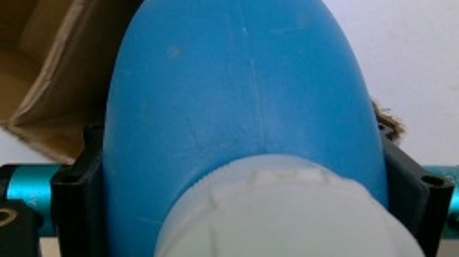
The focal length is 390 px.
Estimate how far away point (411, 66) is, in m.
0.316
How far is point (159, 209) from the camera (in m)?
0.079
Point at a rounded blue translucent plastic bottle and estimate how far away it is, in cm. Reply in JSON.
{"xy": [237, 84], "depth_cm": 8.1}
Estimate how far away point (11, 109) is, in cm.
19.7
